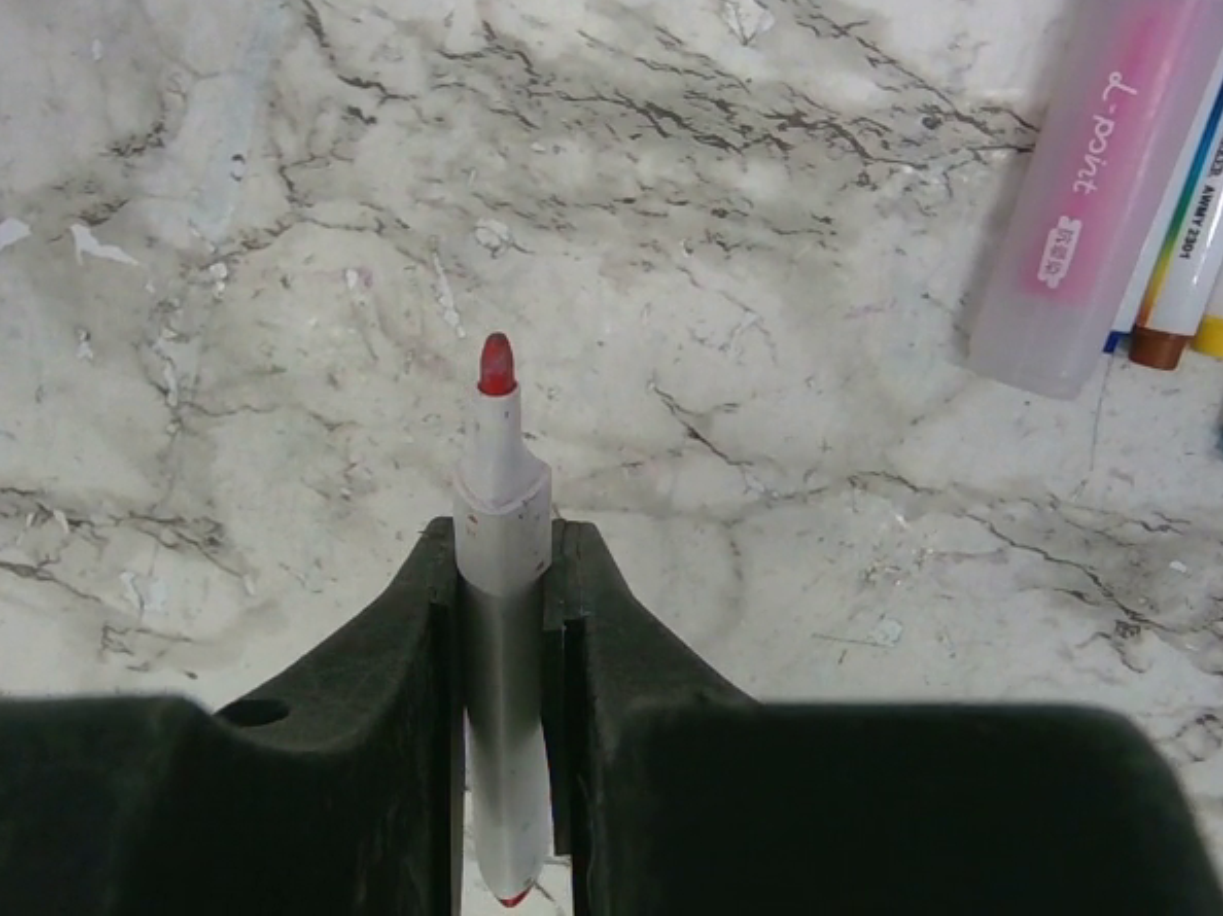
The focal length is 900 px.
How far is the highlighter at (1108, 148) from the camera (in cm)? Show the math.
Actual span ≈ 2.3 cm
Endpoints: (1045, 125), (1172, 173)
Span in the image = √((1172 - 1045)² + (173 - 125)²) = 136 px
Depth = focal length × actual span / span in the image = 900 × 2.3 / 136 = 15.2 cm
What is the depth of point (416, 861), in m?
0.07
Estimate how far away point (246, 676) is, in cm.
24.5
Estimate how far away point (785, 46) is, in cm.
17.7
